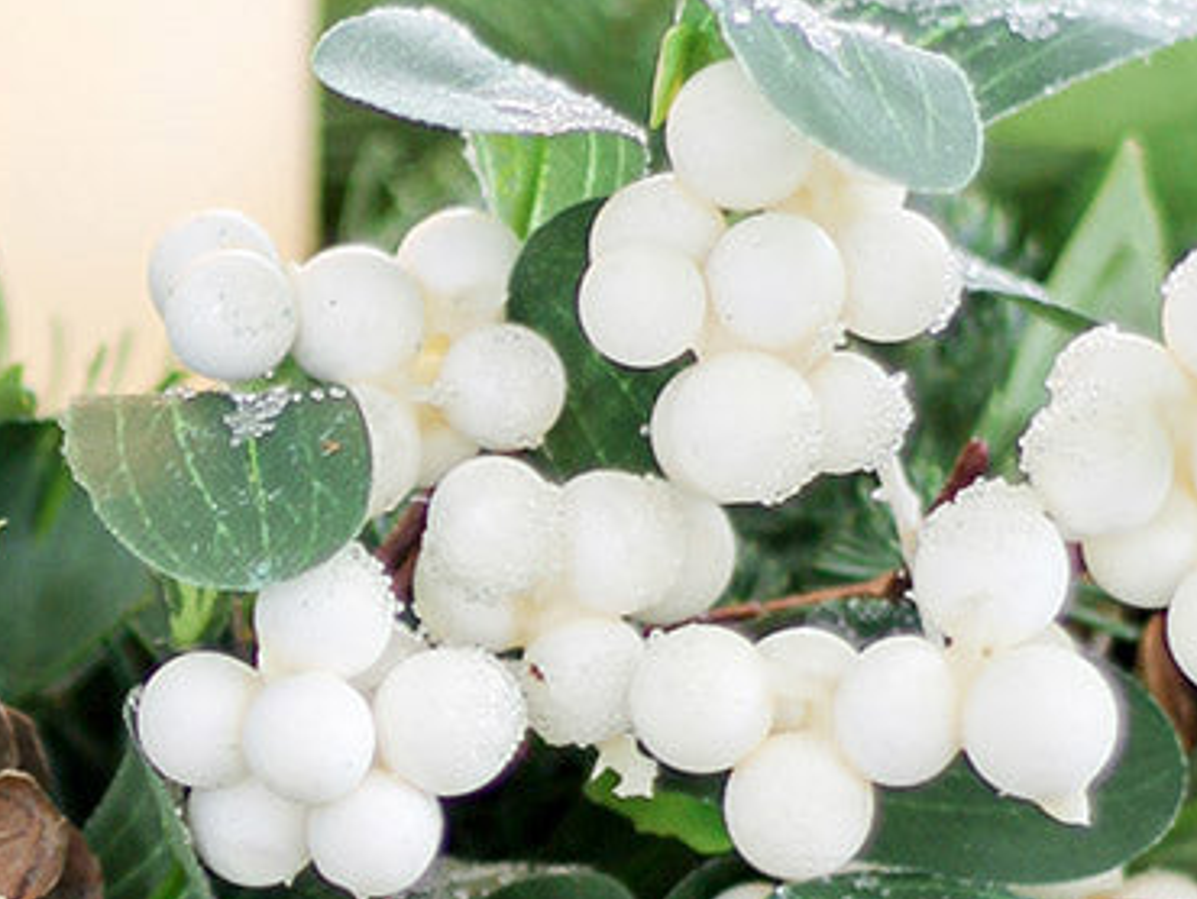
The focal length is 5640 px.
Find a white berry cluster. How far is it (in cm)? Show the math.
Location: (765, 295)
Opposite edges: (706, 72), (810, 483)
Size in the image = √((810 - 706)² + (483 - 72)²) = 424 px
Physical size ≈ 3.2 cm
Distance = focal length × physical size / size in the image = 5640 × 3.2 / 424 = 42.6 cm
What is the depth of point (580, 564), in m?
0.430
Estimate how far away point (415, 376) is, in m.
0.443
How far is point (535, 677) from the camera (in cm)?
43.3
